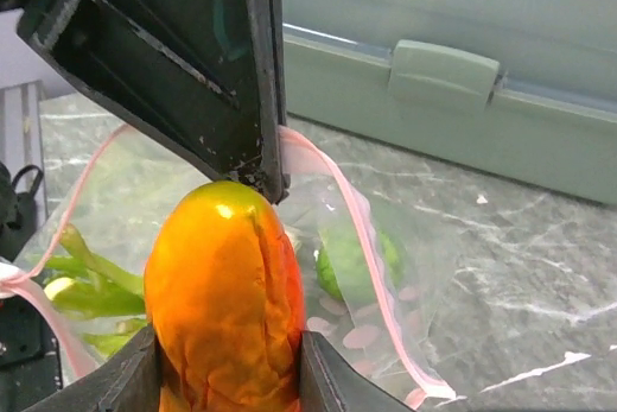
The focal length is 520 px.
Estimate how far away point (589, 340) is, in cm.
43.4
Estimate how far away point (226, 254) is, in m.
0.12
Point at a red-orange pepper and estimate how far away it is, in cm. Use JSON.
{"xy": [223, 281], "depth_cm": 12.0}
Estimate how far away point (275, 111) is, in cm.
15.2
